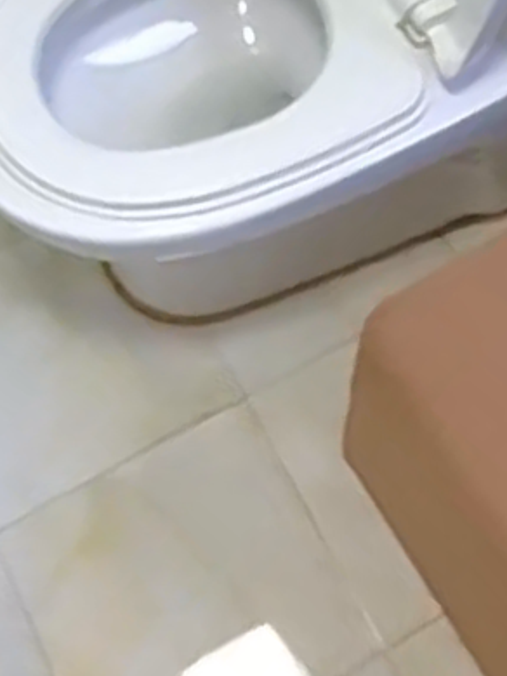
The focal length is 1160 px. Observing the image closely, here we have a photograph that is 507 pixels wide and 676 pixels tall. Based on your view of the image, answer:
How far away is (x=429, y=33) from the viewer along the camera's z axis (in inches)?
40.93

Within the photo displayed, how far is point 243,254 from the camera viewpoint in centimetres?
133.0

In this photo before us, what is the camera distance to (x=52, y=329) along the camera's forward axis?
135.3 centimetres

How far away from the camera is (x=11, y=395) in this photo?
133.5 centimetres

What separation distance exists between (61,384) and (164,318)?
134 mm

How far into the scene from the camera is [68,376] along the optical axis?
1338 mm

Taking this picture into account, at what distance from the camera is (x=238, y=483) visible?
1.287m

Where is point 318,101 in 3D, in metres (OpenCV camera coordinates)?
(0.057, -0.209, 1.014)

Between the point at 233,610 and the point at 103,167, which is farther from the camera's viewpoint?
the point at 233,610

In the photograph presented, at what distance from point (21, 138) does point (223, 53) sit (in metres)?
0.273

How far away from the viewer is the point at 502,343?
1.235 metres

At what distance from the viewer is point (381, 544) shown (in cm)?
131.0

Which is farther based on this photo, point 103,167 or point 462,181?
point 462,181

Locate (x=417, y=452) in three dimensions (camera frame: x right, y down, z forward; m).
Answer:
(0.178, 0.122, 1.277)

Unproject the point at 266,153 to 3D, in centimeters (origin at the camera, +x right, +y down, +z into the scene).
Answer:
(1.1, -16.1, 100.9)

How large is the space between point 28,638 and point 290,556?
27.5 centimetres

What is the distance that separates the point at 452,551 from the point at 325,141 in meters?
0.518

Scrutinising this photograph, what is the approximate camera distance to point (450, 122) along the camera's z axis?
3.375ft

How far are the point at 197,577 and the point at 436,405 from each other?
308 millimetres

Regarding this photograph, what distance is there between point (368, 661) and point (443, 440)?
0.233m
